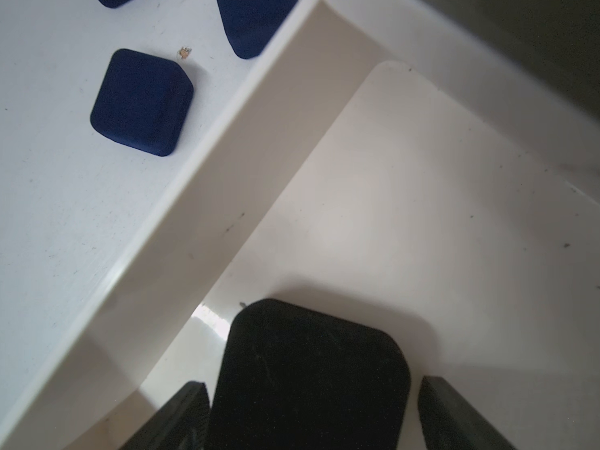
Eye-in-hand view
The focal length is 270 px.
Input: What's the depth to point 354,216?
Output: About 0.114 m
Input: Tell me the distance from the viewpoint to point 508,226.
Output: About 0.108 m
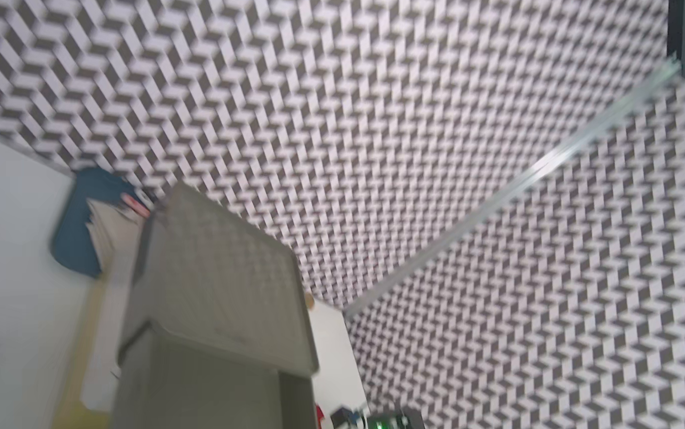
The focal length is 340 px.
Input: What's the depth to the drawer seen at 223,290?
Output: About 0.354 m
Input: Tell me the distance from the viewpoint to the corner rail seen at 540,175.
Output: About 0.884 m
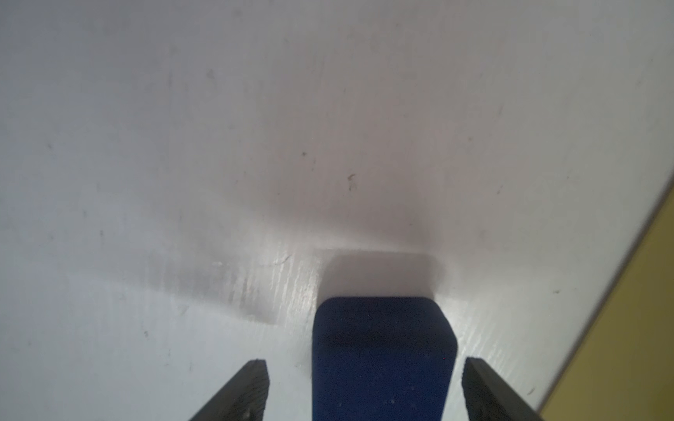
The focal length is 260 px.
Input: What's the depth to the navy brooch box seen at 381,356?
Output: About 0.083 m
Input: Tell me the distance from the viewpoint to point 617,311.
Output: About 0.106 m
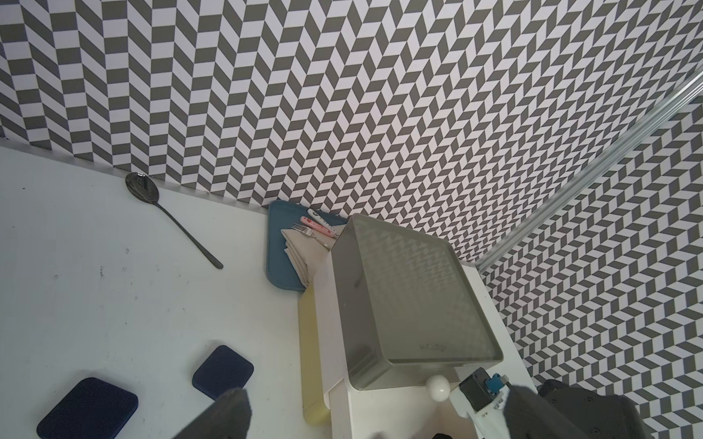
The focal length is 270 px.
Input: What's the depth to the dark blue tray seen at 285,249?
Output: About 0.538 m
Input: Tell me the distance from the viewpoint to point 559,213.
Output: About 0.785 m
